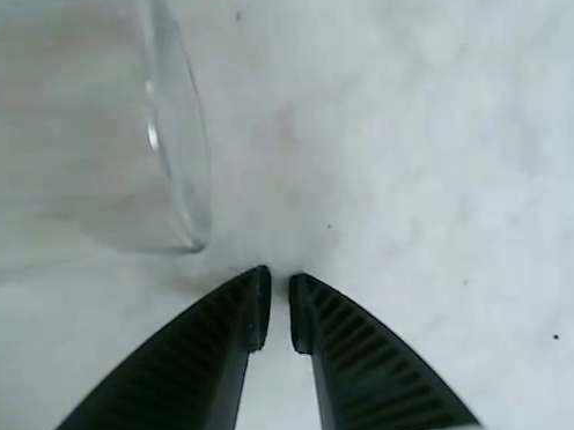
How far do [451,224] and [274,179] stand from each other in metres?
0.05

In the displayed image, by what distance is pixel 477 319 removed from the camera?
0.15 metres

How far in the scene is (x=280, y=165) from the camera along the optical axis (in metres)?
0.14

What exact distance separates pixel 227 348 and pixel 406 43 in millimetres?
85

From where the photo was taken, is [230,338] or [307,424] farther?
[307,424]

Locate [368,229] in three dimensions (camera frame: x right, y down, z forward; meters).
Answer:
(0.023, 0.004, 0.145)

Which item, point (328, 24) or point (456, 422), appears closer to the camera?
point (456, 422)

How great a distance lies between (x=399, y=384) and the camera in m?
0.10

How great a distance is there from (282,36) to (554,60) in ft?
0.23

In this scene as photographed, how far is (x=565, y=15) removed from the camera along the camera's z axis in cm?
13.1

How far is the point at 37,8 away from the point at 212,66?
1.60 inches

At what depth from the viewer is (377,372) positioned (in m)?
0.10

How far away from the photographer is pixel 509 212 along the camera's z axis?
0.15m

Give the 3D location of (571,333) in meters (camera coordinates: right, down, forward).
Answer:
(0.088, 0.037, 0.158)

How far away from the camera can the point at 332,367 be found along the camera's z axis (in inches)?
4.01

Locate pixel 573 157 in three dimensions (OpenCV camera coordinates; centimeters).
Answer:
(8.0, -1.6, 14.2)

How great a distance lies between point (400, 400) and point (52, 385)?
0.11 m

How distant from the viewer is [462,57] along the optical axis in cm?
13.3

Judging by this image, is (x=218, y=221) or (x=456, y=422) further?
(x=218, y=221)

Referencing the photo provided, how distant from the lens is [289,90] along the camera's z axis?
5.23 inches

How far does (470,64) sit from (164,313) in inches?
4.18
